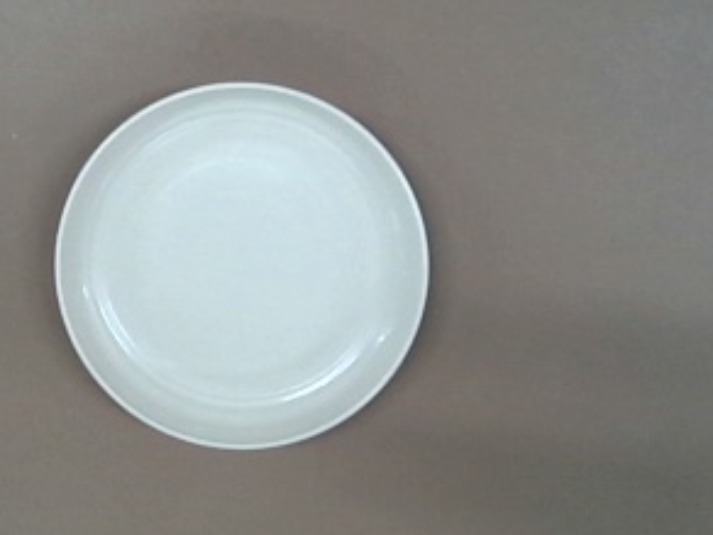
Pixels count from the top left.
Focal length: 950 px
Prompt: is the camera less than 35 cm away from the point at (623, 274)
Return a boolean.
Response: false

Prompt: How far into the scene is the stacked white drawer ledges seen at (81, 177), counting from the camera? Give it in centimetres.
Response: I can't find the stacked white drawer ledges in this picture.

Prompt: Determine whether the point at (599, 411) is positioned at a distance of less than 120 cm from the camera. Return a boolean.
Response: true

Prompt: Let me know the depth of the beige plate seen at (242, 265). Give it in centimetres.
Response: It's about 51.6 cm away.

